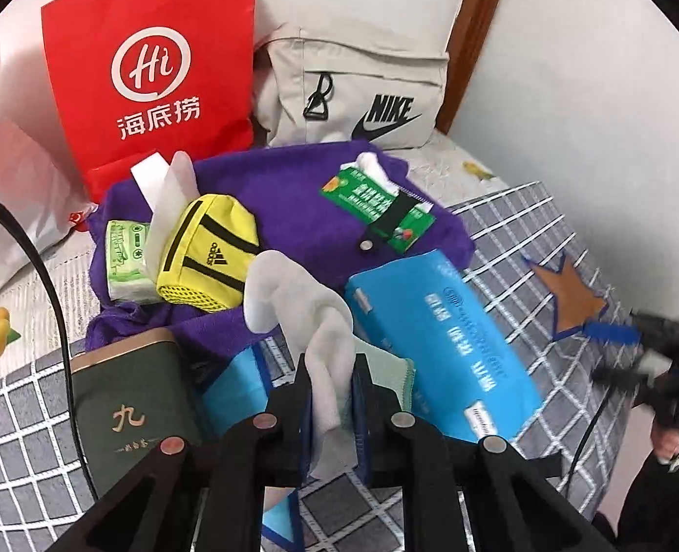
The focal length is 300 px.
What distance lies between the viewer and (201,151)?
31.3 cm

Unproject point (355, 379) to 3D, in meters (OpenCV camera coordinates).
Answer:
(0.006, 0.037, 0.105)

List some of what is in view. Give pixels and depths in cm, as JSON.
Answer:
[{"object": "purple towel", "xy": [297, 206], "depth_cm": 31.9}, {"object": "blue tissue box", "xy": [439, 343], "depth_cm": 18.3}, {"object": "yellow pouch", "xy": [209, 255], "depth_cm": 22.2}, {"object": "green wipes pack", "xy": [129, 260], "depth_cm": 18.9}, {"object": "pale green cloth", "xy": [392, 372], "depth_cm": 15.2}, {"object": "red paper bag", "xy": [151, 74], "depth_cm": 20.8}]

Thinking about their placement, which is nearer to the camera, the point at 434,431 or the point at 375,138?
the point at 434,431

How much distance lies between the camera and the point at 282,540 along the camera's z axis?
13.5 cm

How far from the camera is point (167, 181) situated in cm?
19.1

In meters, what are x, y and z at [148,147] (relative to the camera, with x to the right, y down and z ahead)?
(-0.216, -0.149, 0.270)

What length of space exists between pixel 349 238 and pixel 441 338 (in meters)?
0.151

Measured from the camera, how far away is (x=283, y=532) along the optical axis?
139 mm

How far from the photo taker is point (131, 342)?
0.463ft

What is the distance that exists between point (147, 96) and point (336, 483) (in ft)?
1.274

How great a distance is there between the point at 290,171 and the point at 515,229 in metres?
0.317

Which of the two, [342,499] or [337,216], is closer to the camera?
[342,499]

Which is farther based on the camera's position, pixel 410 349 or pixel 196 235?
pixel 196 235

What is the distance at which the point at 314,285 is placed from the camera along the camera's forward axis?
0.137 meters

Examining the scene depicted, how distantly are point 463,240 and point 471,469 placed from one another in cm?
25.8

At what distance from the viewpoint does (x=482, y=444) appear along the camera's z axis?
0.206 ft

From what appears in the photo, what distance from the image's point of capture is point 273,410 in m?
0.083
